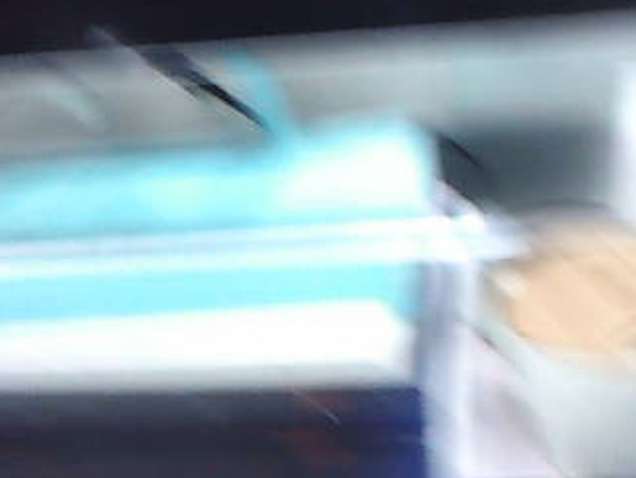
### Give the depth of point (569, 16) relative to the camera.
396 mm.

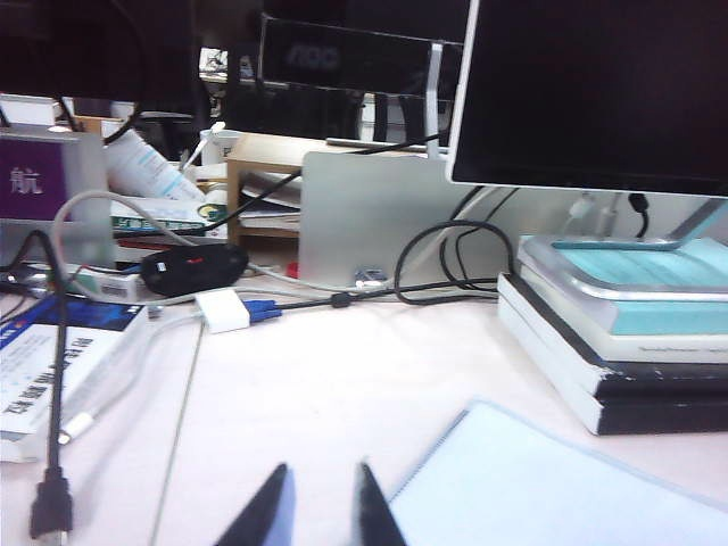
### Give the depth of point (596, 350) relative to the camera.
435 mm.

